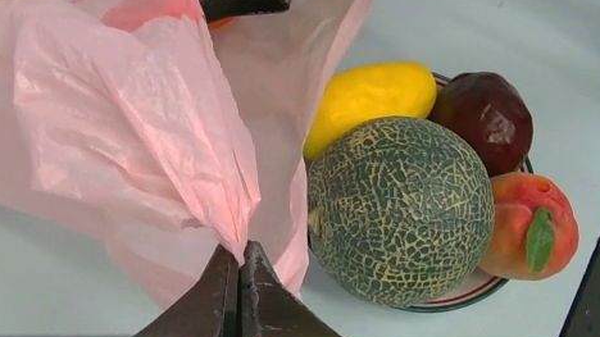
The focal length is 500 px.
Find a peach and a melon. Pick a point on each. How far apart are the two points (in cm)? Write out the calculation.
Peach: pixel (536, 238), depth: about 31.5 cm
Melon: pixel (401, 203), depth: about 27.5 cm
Difference across the image: about 10.1 cm
Depth difference = 31.5 - 27.5 = 4.0 cm
Straight-line distance = sqrt(difference across the image^2 + depth difference^2) = sqrt(10.1^2 + 4.0^2) = 10.9 cm
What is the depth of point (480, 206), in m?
0.284
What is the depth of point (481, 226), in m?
0.285
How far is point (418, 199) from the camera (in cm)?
27.5
